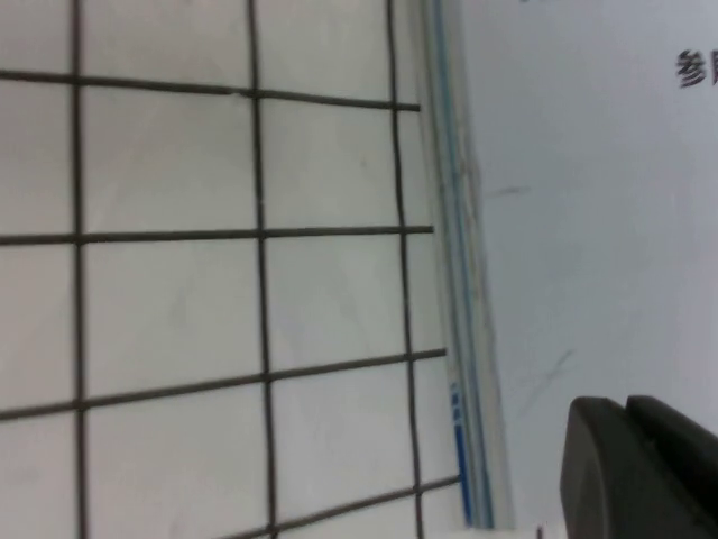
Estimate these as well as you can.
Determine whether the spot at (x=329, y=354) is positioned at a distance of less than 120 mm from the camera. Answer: No
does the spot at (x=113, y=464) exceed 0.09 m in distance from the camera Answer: Yes
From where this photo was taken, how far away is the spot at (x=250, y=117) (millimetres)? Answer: About 229 mm from the camera.
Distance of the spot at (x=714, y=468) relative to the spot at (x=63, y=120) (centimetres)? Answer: Close to 19 cm.
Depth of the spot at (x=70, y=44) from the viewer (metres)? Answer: It's 0.20 m away.
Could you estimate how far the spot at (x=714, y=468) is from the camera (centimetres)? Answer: About 9 cm from the camera.
